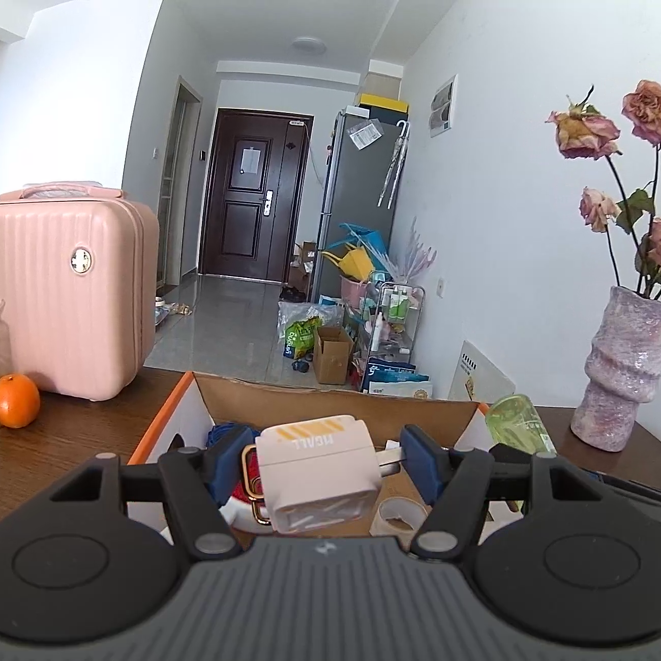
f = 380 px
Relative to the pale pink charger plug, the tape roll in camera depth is farther.
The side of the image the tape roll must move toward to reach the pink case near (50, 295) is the left.
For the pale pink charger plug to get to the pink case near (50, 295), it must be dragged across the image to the left.
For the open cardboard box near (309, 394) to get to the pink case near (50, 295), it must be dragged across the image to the left.
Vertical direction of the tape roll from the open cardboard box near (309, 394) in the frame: down
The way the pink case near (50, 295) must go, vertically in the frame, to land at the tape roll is down.
